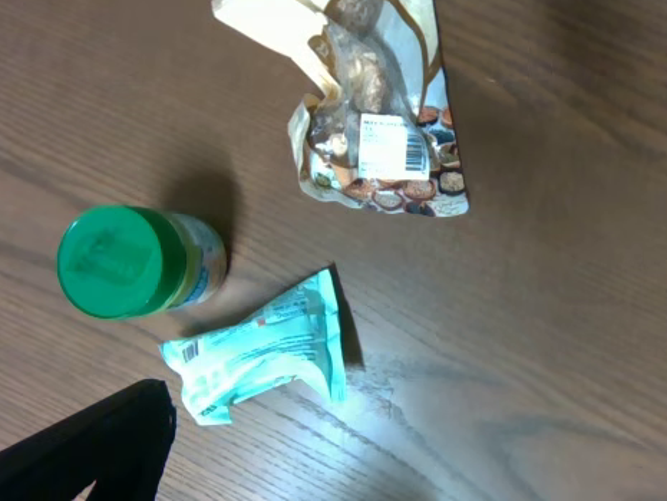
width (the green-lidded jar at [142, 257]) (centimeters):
6.0
